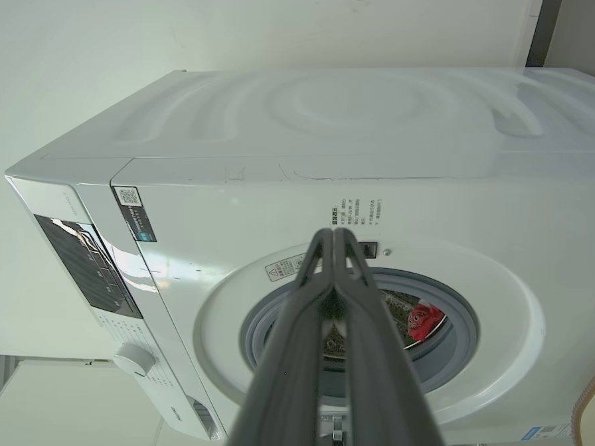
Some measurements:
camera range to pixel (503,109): 43 cm
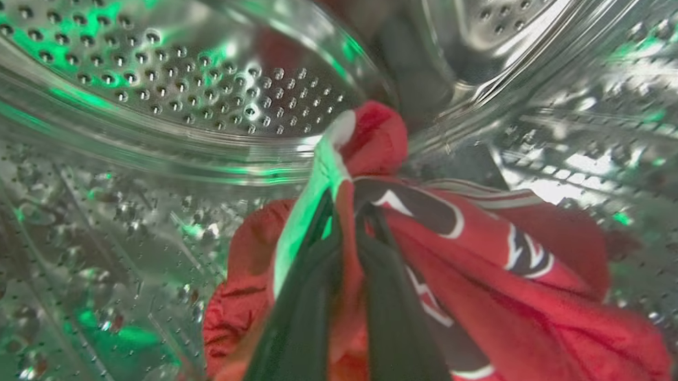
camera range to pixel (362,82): 33 cm
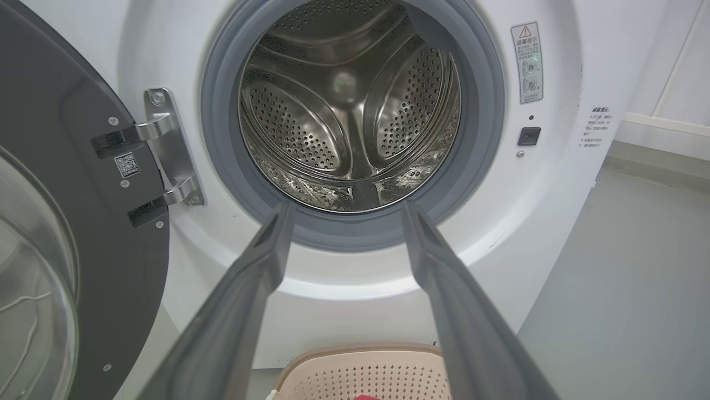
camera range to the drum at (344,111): 69 cm
